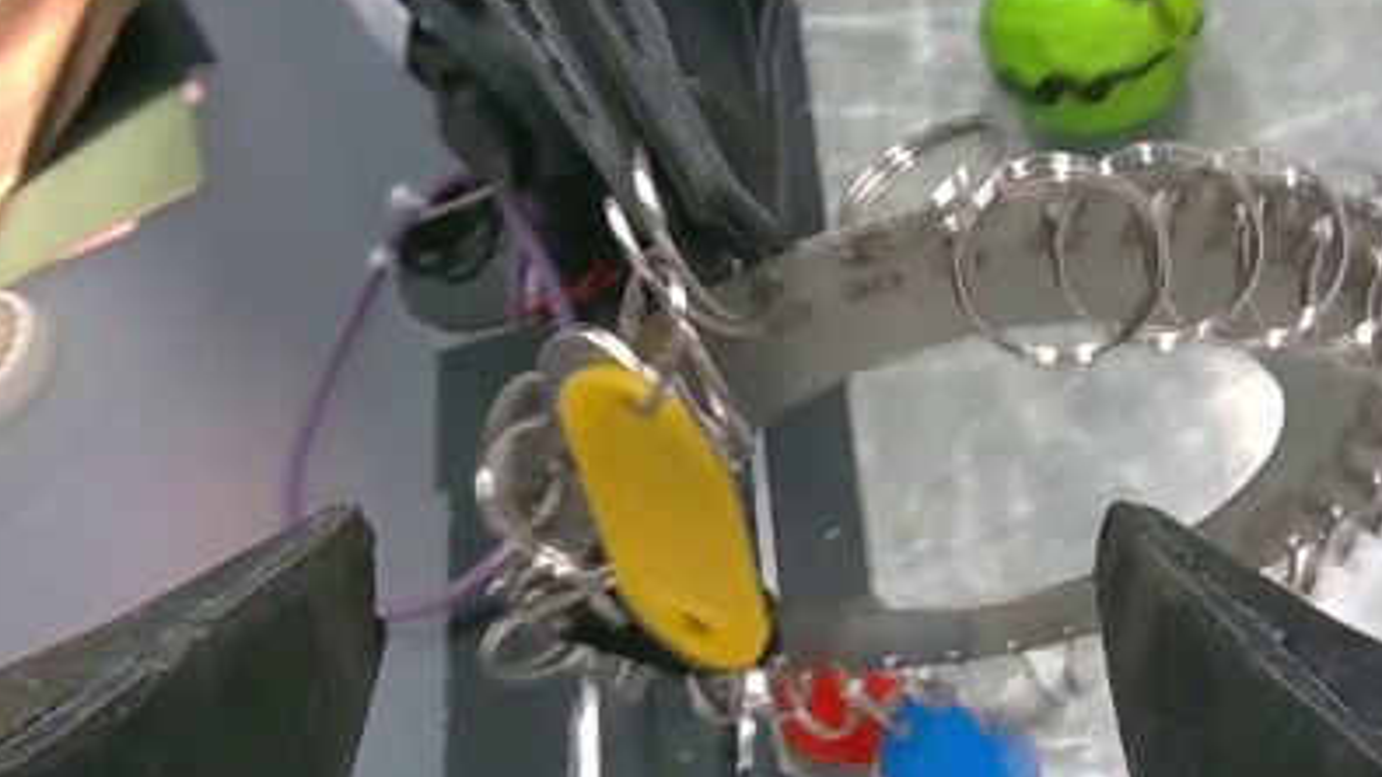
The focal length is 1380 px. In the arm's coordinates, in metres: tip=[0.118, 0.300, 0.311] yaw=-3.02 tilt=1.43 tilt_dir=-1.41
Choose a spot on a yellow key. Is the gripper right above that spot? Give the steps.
Yellow key: at (666, 509)
Going straight down, the gripper lands at: (784, 602)
Offset right in the image ≈ -0.008 m
Offset up in the image ≈ 0.005 m
Image right, in the arm's axes = (cos(yaw), sin(yaw)) = (cos(-3.02), sin(-3.02)) = (-0.993, -0.121)
Image up, in the arm's axes = (-sin(yaw), cos(yaw)) = (0.121, -0.993)
Move = offset right × image right + offset up × image up = -0.008 × (-0.993, -0.121) + 0.005 × (0.121, -0.993) = (0.009, -0.004) m
Goal = tip + move = (0.118, 0.300) + (0.009, -0.004) = (0.127, 0.296) m
Distance to move = √(0.009² + (-0.004)²) = 0.010 m
Lined up (within 0.02 m)? 0.010 < 0.02, so yes
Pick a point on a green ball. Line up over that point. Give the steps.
Green ball: at (1093, 12)
Going straight down, the gripper lands at: (784, 602)
Offset right in the image ≈ 0.049 m
Offset up in the image ≈ 0.294 m
Image right, in the arm's axes = (cos(yaw), sin(yaw)) = (cos(-3.02), sin(-3.02)) = (-0.993, -0.121)
Image up, in the arm's axes = (-sin(yaw), cos(yaw)) = (0.121, -0.993)
Move = offset right × image right + offset up × image up = 0.049 × (-0.993, -0.121) + 0.294 × (0.121, -0.993) = (-0.013, -0.298) m
Goal = tip + move = (0.118, 0.300) + (-0.013, -0.298) = (0.105, 0.002) m
Distance to move = √((-0.013)² + (-0.298)²) = 0.298 m
Already lined up (within 0.02 m)? 0.298 ≥ 0.02, so no
